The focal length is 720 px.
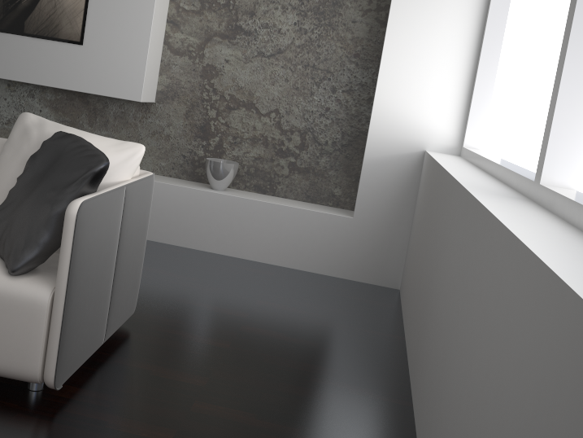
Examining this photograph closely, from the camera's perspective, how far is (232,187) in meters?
4.79

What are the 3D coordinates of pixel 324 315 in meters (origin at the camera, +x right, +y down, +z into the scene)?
(0.17, 0.49, 3.70)

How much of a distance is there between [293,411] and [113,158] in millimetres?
1138

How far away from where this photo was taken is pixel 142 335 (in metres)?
2.99

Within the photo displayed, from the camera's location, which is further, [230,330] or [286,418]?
[230,330]

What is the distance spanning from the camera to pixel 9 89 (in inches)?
192

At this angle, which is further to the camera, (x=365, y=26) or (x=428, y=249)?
(x=365, y=26)

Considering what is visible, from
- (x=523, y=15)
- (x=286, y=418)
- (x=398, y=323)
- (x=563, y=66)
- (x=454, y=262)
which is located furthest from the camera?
(x=523, y=15)

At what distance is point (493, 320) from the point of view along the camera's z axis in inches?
62.3

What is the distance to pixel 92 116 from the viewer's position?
4831 mm

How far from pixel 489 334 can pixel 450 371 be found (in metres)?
0.48

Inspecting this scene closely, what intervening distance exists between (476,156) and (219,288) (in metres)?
1.50

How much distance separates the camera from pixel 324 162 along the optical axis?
4691 millimetres

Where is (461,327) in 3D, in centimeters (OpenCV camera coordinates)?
(46, 29, 199)

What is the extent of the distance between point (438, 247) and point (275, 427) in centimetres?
94

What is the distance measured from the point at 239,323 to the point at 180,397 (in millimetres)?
875

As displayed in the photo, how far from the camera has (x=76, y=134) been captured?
2.72m

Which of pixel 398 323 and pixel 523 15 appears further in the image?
pixel 523 15

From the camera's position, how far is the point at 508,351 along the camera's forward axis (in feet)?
4.61

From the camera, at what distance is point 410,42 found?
13.9 feet

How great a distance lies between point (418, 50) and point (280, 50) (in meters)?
0.91

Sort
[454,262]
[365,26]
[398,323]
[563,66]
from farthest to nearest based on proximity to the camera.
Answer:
[365,26], [398,323], [454,262], [563,66]

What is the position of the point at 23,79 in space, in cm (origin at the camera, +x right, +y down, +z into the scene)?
(-175, -91, 456)
